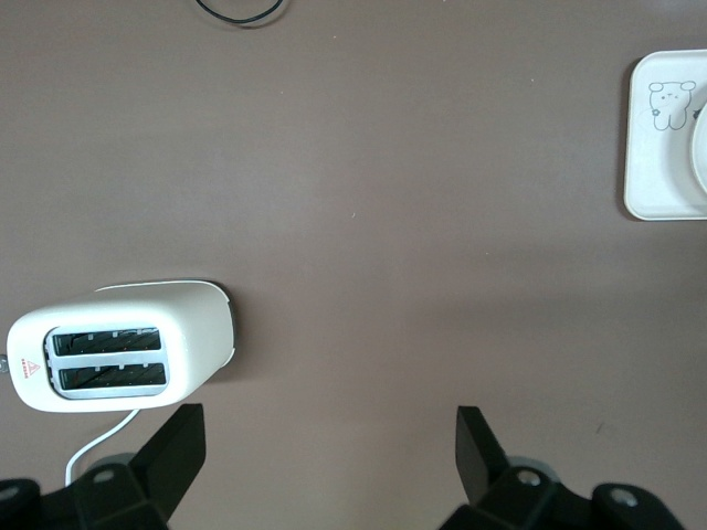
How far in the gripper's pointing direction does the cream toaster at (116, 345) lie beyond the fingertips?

About 34.0 cm

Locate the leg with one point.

Not in this picture

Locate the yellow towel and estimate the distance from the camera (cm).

Not visible

